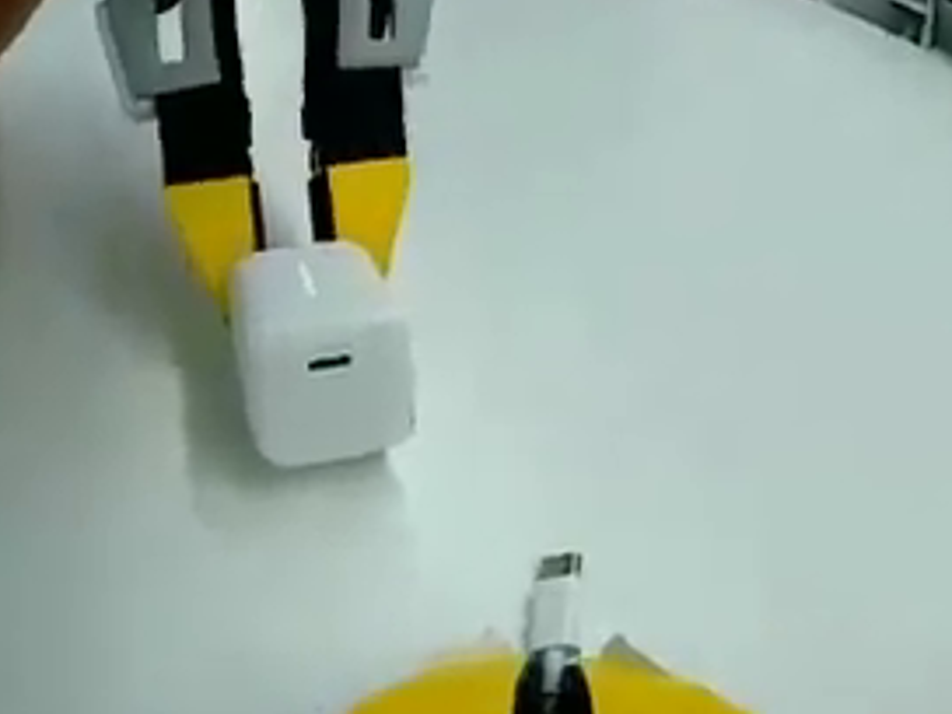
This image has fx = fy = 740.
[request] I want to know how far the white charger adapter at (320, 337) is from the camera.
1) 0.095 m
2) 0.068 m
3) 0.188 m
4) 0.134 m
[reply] 4
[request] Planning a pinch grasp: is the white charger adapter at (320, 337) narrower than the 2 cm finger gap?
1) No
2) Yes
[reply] 1
